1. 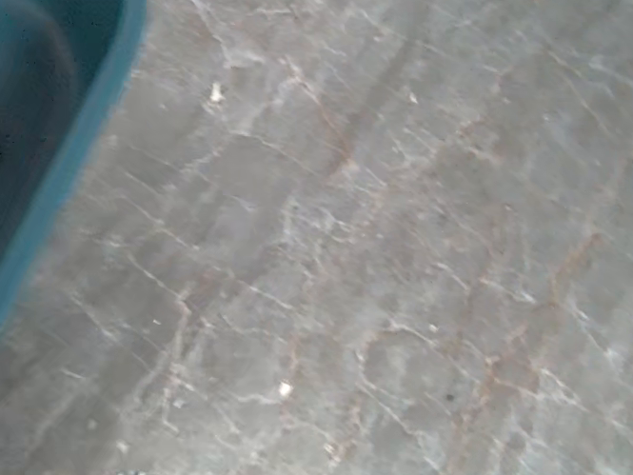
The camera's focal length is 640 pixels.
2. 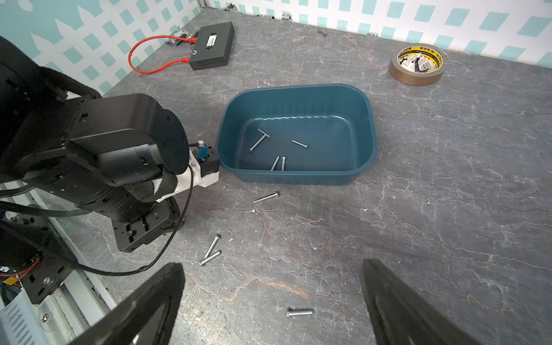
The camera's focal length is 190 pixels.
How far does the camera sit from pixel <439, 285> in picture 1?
23.6 centimeters
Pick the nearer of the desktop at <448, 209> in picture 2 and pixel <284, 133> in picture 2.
The desktop at <448, 209> in picture 2
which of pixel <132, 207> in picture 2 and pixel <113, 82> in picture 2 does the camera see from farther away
Pixel <113, 82> in picture 2
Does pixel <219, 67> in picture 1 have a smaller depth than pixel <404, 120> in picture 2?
Yes
